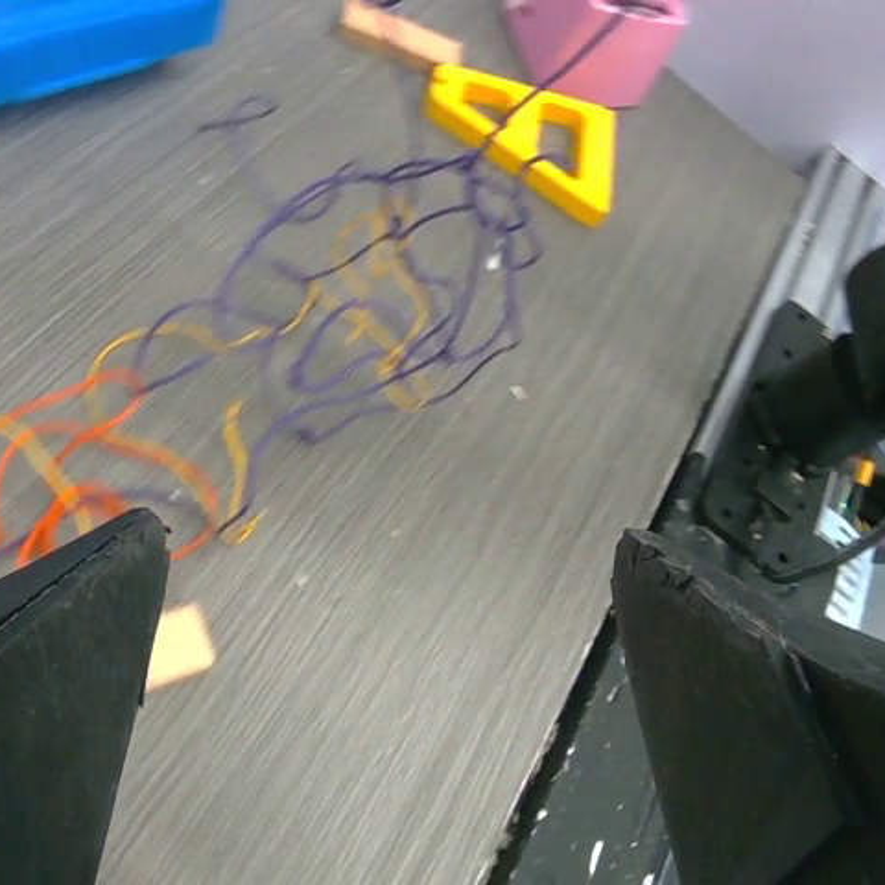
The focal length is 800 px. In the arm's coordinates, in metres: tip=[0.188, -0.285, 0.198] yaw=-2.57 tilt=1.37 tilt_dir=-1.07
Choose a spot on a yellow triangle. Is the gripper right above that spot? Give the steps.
Yellow triangle: at (465, 87)
Where the gripper would land: (222, 708)
Offset right in the picture ~ 0.105 m
Offset up in the picture ~ 0.370 m
Picture right, in the arm's axes = (cos(yaw), sin(yaw)) = (cos(-2.57), sin(-2.57)) = (-0.841, -0.541)
Picture up, in the arm's axes = (-sin(yaw), cos(yaw)) = (0.541, -0.841)
Move = offset right * picture right + offset up * picture up = 0.105 * (-0.841, -0.541) + 0.370 * (0.541, -0.841) = (0.112, -0.368) m
Goal = tip + move = (0.188, -0.285) + (0.112, -0.368) = (0.300, -0.653) m
Length of the move = sqrt(0.112**2 + (-0.368)**2) = 0.385 m
Lined up (within 0.02 m)? 0.385 >= 0.02, so no
